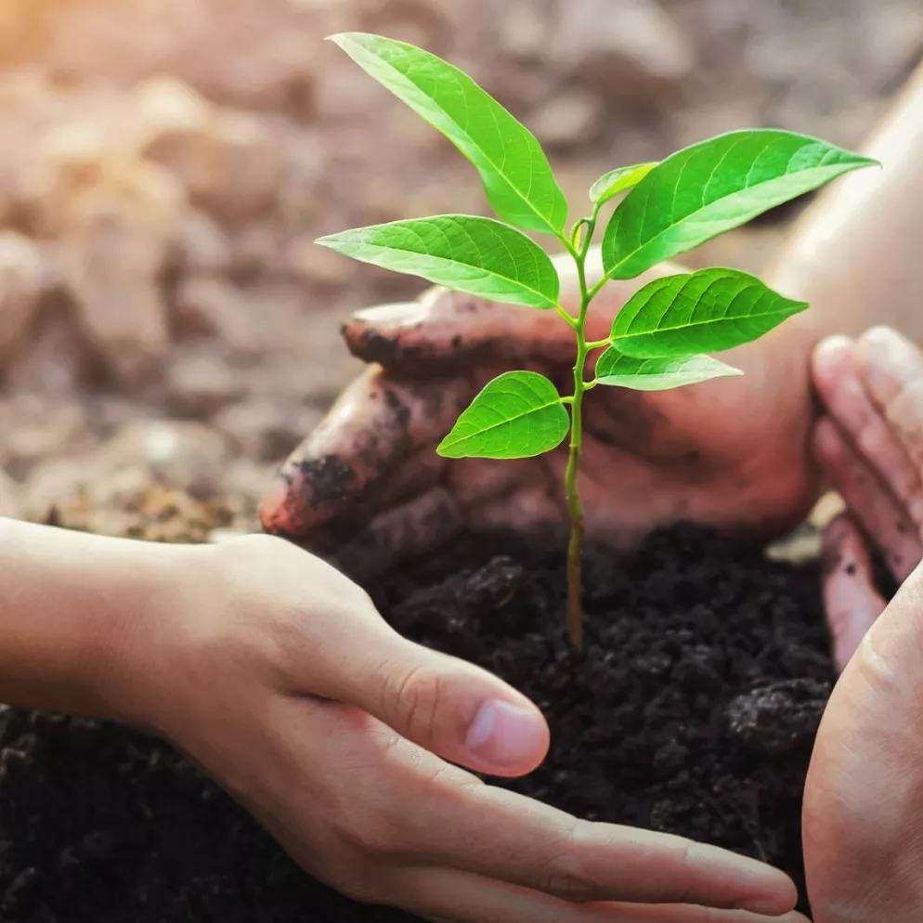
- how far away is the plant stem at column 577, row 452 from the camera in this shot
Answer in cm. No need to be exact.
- 43 cm.
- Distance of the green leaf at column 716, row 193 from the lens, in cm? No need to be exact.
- 39 cm.
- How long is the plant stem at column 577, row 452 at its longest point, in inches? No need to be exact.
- 5 in.
